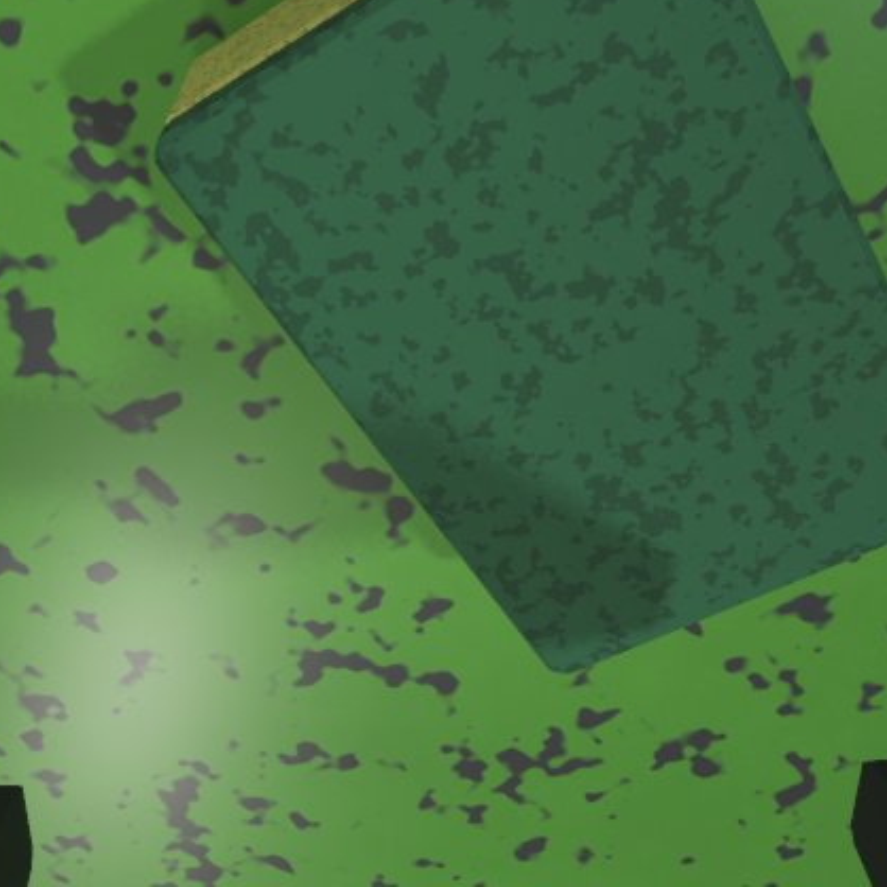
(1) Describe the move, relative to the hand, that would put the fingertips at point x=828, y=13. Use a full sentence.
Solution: Getting the fingertips onto point x=828, y=13 requires moving 1.9 inches to the right, 2.9 inches up and 2.0 inches forward.
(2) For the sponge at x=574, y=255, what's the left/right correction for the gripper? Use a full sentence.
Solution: Relative to the jaws, the side-to-side position of the sponge at x=574, y=255 is 0.6 inches to the right.
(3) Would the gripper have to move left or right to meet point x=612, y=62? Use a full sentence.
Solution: Relative to my fingers, point x=612, y=62 is on my right.
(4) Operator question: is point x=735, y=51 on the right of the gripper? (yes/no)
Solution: Yes
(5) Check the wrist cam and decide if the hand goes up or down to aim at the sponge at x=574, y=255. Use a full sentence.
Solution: Seen from the hand camera, aiming at the sponge at x=574, y=255 calls for a shift up.
